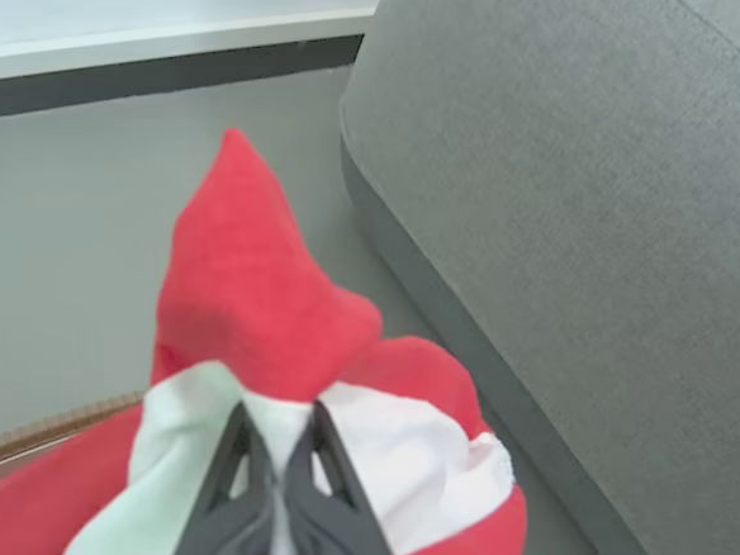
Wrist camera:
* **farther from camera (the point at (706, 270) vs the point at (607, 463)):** The point at (607, 463)
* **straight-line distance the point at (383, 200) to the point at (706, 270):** 24.8 cm
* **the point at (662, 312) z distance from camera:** 37.4 cm
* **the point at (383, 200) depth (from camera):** 53.1 cm
